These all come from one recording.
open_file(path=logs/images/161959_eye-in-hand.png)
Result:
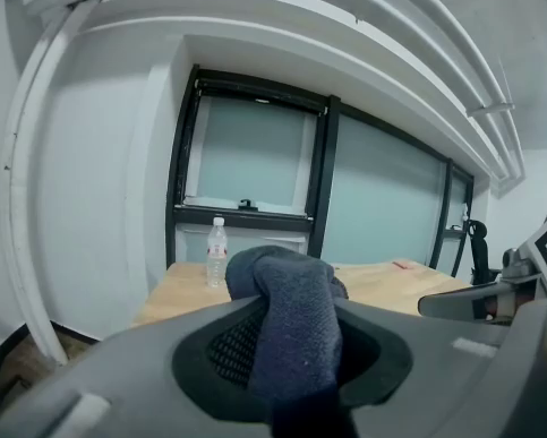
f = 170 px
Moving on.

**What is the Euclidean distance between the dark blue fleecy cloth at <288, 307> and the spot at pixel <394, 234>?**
Straight line: 172.0 centimeters.

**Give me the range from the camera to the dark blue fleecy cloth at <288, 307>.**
Somewhere near 7.9 centimeters.

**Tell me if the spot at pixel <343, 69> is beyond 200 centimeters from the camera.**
No

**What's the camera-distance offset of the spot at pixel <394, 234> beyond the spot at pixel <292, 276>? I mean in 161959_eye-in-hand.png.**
Close to 128.4 centimeters.

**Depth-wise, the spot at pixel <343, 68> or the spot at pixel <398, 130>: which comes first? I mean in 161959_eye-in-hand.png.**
The spot at pixel <343, 68> is closer.

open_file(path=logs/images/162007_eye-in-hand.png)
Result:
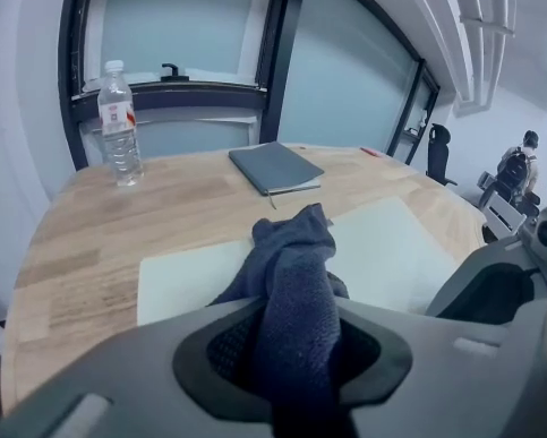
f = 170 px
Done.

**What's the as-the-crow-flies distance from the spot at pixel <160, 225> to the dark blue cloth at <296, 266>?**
About 21.7 centimeters apart.

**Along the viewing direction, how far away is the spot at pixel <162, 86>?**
I'd say 52.8 centimeters.

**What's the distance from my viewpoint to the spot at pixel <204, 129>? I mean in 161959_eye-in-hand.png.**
Depth: 95.4 centimeters.

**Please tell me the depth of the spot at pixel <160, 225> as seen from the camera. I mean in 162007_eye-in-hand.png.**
About 22.5 centimeters.

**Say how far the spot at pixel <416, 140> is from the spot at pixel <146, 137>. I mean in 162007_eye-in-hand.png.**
Estimated: 320.6 centimeters.

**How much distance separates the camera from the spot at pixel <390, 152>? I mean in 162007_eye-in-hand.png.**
Depth: 171.1 centimeters.

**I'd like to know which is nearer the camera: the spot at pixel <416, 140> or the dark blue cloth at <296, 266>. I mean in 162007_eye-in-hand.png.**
Should be the dark blue cloth at <296, 266>.

